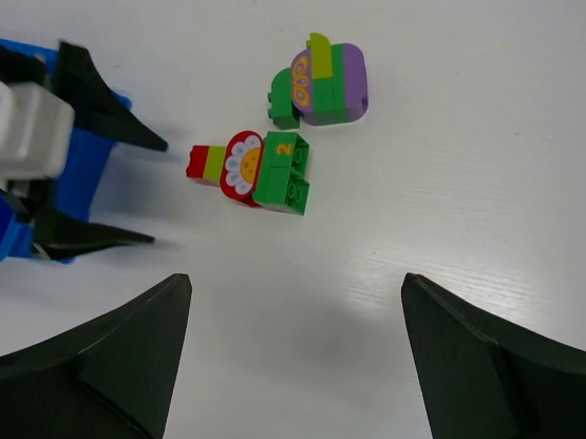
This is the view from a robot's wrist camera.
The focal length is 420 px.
more remote of the surface at x=449, y=405 and the surface at x=579, y=51: surface at x=579, y=51
more remote of the surface at x=480, y=96 and the surface at x=430, y=324: surface at x=480, y=96
camera-to-surface at x=83, y=186 distance (cm): 42.4
sensor-to-surface at x=350, y=158 distance (cm): 38.5
the surface at x=127, y=201 depth value (cm): 43.6
